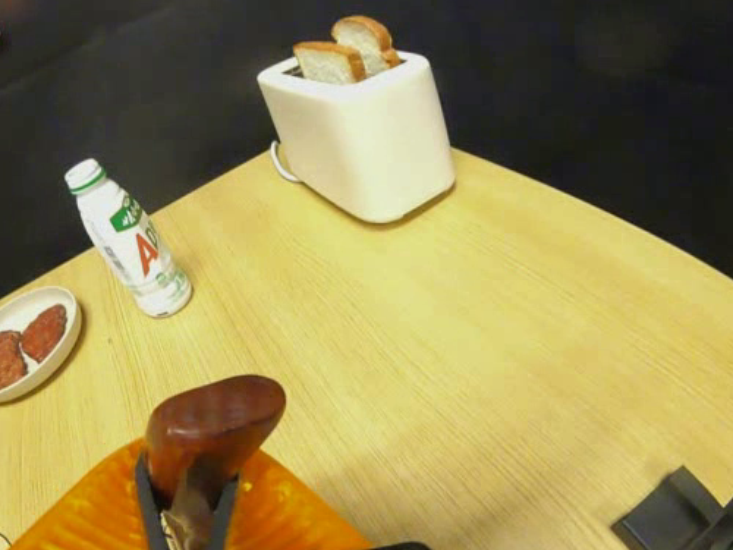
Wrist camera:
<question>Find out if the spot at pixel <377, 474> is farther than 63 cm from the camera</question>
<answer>no</answer>
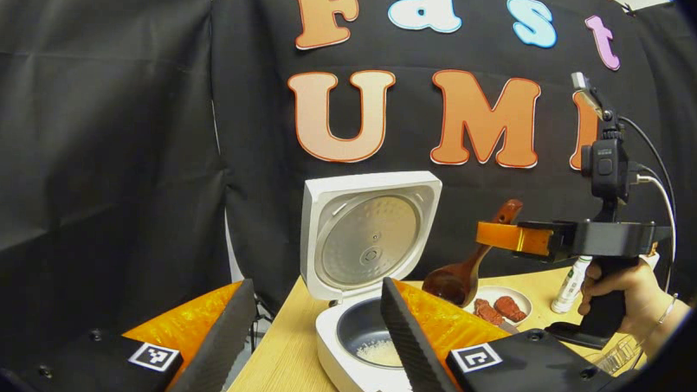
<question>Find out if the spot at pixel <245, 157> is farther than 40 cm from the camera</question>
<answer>yes</answer>
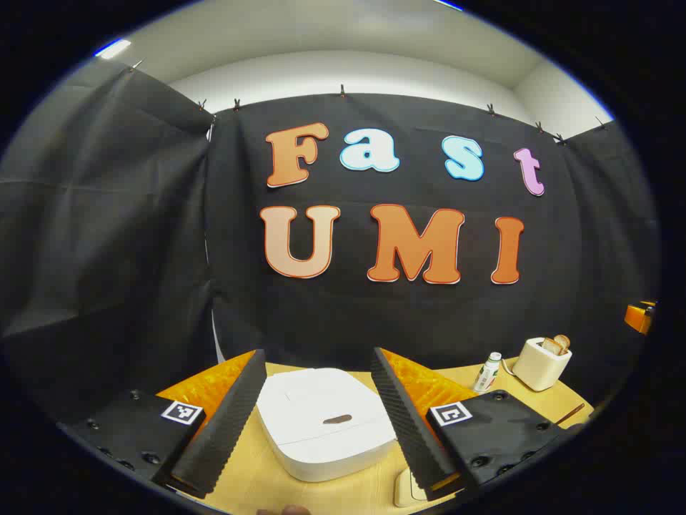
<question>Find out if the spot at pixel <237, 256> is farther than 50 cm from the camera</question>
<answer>yes</answer>
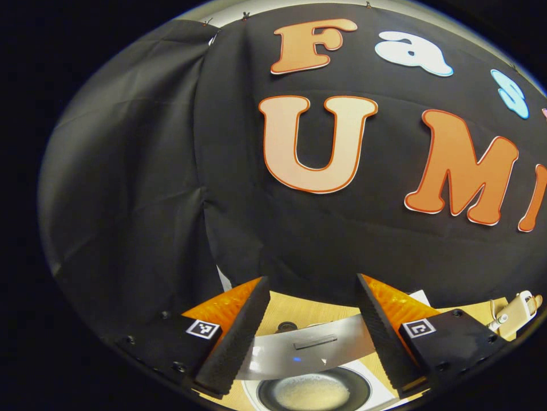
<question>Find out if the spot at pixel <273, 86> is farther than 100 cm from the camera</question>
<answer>no</answer>
